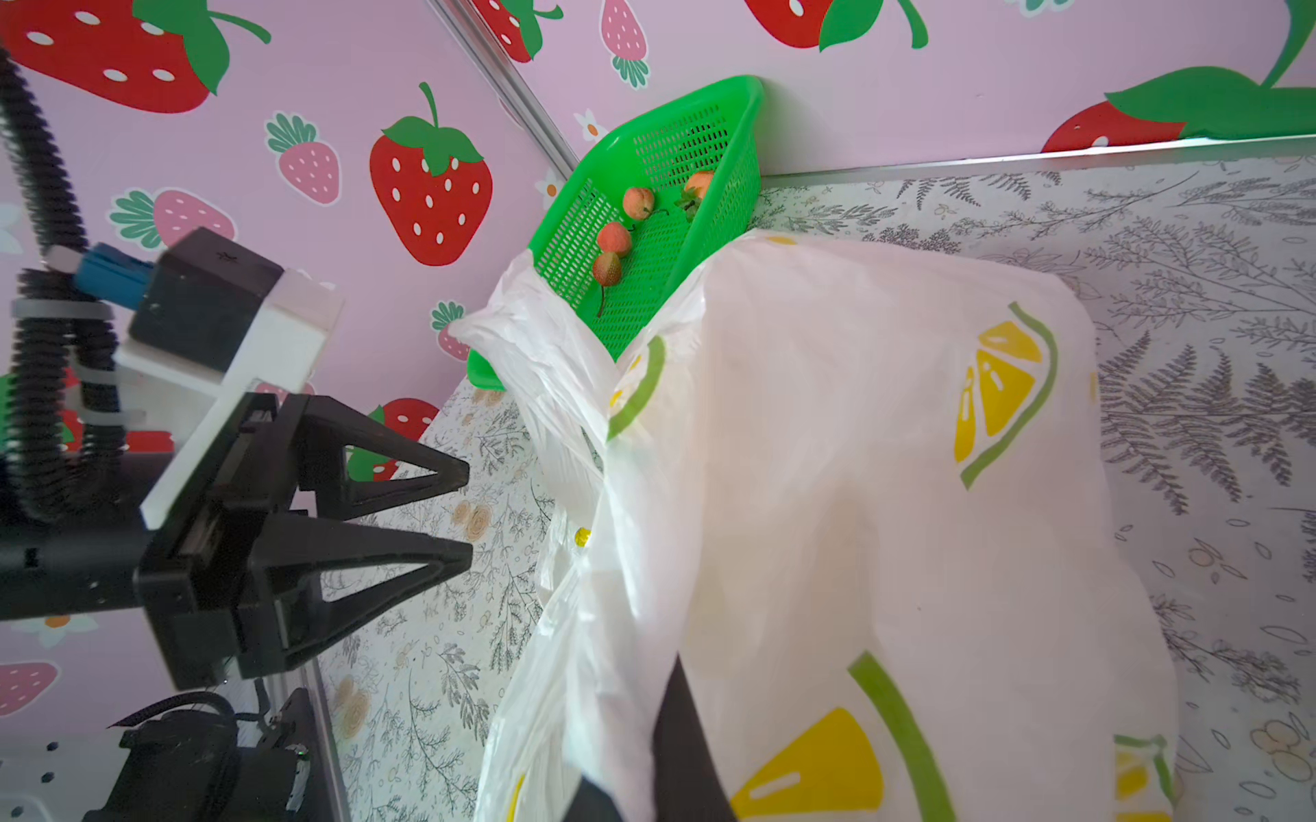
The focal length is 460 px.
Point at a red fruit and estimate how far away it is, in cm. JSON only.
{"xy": [432, 181], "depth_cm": 67.5}
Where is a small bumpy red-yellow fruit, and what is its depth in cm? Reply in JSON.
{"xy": [614, 238], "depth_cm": 58.9}
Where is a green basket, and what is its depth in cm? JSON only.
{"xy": [696, 135], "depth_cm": 54.9}
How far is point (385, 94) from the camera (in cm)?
61.7
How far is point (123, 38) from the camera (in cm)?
46.9
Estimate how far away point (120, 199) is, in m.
0.491
